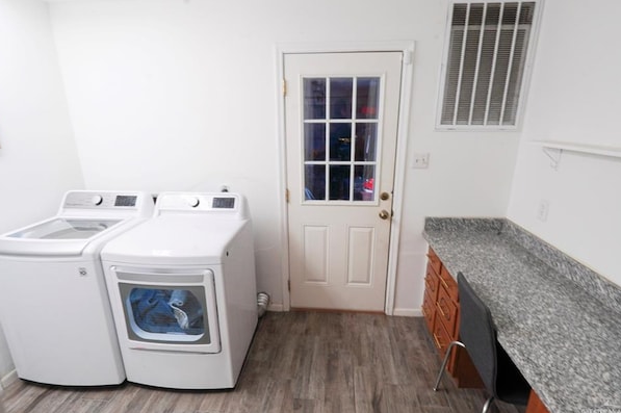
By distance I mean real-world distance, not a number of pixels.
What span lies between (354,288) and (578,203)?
1552mm

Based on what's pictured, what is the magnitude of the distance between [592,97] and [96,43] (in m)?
3.06

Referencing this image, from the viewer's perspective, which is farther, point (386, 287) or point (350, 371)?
point (386, 287)

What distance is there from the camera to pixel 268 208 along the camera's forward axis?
237 cm

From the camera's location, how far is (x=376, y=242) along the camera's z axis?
2376 millimetres

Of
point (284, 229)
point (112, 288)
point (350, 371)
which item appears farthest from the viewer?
point (284, 229)

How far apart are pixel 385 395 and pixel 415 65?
2.09m

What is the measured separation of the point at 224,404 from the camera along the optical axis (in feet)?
5.75

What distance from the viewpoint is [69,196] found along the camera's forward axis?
2133mm

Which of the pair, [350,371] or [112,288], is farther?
[350,371]

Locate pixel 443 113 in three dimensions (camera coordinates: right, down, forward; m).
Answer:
(0.92, -0.64, 2.08)

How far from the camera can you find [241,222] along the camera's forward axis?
6.67 feet

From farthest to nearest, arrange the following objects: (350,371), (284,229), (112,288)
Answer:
1. (284,229)
2. (350,371)
3. (112,288)

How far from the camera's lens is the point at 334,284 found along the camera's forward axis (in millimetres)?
2504

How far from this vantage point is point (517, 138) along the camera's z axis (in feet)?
6.84

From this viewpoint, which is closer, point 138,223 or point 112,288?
point 112,288

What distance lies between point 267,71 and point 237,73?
22 cm

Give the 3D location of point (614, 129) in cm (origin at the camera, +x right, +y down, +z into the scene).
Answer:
(140, -35, 140)

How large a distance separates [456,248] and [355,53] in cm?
146

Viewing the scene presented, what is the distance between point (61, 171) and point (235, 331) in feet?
5.82

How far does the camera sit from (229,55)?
2.09 metres

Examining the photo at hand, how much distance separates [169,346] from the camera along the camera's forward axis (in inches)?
67.1

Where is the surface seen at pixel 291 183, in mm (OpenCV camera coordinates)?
(-143, -175, 2294)
